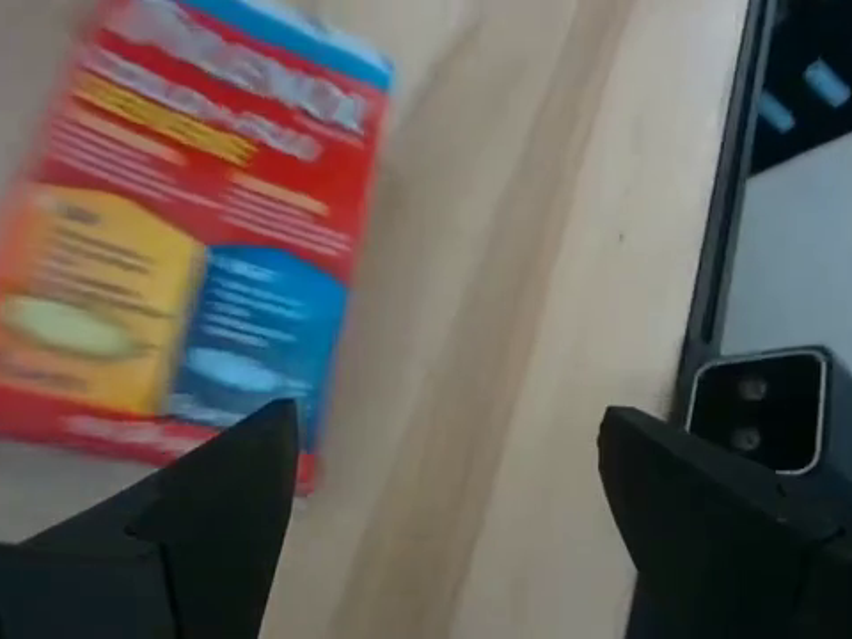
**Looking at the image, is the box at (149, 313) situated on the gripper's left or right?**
Left

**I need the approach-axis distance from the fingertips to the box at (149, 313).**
Roughly 1.2 in

